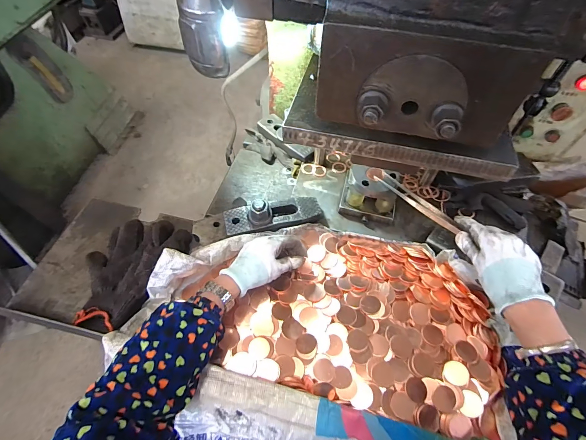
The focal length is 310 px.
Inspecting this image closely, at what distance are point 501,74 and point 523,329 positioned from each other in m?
0.265

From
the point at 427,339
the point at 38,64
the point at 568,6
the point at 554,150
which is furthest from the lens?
the point at 38,64

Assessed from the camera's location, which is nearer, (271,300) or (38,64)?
(271,300)

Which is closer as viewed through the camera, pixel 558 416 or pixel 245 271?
pixel 558 416

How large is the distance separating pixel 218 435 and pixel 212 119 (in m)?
1.959

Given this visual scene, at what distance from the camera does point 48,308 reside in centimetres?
50.4

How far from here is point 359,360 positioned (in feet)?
1.421

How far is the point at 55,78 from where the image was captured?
5.252 feet

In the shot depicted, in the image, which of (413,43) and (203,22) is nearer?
(413,43)

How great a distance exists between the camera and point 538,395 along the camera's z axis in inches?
12.24

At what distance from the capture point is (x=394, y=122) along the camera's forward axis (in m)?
0.357

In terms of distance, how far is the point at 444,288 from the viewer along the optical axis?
49.2cm

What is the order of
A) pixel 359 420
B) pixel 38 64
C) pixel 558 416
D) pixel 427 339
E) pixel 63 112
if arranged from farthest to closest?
pixel 63 112 > pixel 38 64 > pixel 427 339 > pixel 359 420 > pixel 558 416

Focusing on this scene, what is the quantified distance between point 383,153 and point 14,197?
1.713 meters

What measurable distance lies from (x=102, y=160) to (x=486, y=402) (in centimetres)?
233.2

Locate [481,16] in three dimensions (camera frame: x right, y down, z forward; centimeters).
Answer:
(16.7, -17.9, 27.6)

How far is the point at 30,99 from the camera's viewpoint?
151.4 centimetres

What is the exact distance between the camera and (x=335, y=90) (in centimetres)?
34.6

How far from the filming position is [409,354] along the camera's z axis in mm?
438

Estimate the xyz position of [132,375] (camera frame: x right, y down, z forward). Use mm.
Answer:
(-177, 170, 343)

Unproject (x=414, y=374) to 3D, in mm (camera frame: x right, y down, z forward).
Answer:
(165, 209, 423)

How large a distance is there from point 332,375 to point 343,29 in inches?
16.29

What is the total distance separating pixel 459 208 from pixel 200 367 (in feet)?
1.792
